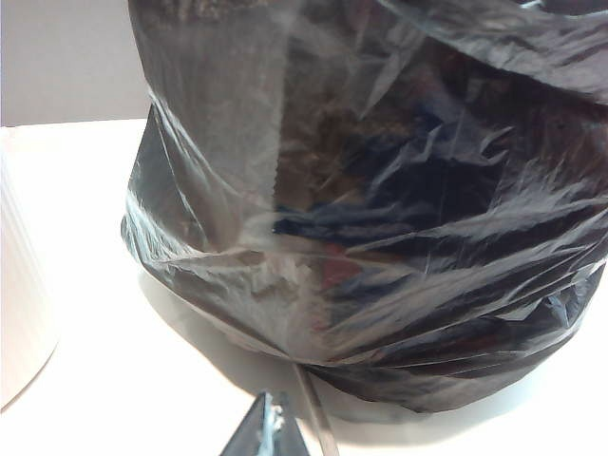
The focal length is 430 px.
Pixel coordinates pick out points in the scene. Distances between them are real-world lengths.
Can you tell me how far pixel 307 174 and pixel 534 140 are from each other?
3.12 inches

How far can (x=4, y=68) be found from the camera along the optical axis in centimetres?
73.2

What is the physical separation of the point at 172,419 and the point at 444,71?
238 mm

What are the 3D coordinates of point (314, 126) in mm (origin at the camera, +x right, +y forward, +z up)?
(2, 151, 35)

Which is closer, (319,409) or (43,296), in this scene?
(319,409)

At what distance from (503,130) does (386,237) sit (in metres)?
0.055

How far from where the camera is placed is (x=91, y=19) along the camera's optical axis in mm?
668

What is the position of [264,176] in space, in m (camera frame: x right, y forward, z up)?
(-0.017, 0.166, 0.019)

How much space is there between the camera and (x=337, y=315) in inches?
7.71

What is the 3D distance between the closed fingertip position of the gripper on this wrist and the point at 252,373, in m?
0.197

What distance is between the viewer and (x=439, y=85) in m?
0.137

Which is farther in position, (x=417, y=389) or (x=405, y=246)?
(x=417, y=389)

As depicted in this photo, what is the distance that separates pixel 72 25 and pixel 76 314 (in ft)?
1.760

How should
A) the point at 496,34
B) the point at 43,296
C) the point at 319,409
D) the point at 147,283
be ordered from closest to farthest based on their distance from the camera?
the point at 496,34
the point at 319,409
the point at 43,296
the point at 147,283

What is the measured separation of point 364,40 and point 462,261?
0.310 feet

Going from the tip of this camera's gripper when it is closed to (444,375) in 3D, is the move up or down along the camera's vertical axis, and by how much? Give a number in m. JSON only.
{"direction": "down", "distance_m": 0.038}

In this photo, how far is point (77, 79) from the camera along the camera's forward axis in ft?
2.383

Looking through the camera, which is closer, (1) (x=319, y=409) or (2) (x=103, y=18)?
(1) (x=319, y=409)

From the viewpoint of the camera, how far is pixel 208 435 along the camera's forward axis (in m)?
0.247

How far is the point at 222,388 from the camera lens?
0.274m

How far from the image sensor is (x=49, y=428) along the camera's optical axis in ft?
0.856

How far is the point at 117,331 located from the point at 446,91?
29.5 cm

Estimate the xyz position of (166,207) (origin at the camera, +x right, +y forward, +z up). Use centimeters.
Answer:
(-7.8, 23.5, 1.0)

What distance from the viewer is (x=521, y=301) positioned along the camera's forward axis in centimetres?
19.7

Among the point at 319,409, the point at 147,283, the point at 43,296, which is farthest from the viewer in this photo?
the point at 147,283

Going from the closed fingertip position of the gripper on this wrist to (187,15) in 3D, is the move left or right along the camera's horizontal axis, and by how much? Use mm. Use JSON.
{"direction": "left", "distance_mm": 34}

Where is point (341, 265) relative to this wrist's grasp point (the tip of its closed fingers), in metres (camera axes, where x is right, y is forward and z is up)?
(0.022, 0.081, 0.021)
